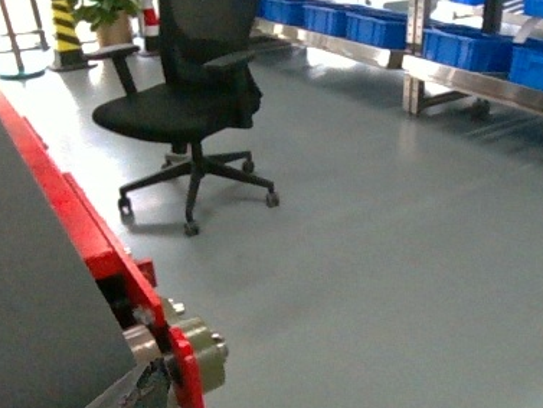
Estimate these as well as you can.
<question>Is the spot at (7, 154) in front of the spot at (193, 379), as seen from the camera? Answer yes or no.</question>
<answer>no</answer>
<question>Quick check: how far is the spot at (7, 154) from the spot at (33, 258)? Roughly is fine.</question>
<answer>304mm</answer>
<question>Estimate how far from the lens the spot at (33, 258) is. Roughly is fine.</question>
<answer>569mm</answer>
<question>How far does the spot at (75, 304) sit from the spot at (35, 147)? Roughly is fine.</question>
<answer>412mm</answer>
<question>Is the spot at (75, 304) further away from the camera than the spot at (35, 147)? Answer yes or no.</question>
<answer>no</answer>
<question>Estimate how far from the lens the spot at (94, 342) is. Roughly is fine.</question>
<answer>458mm</answer>
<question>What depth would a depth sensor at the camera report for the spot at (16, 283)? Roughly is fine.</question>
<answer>532mm</answer>
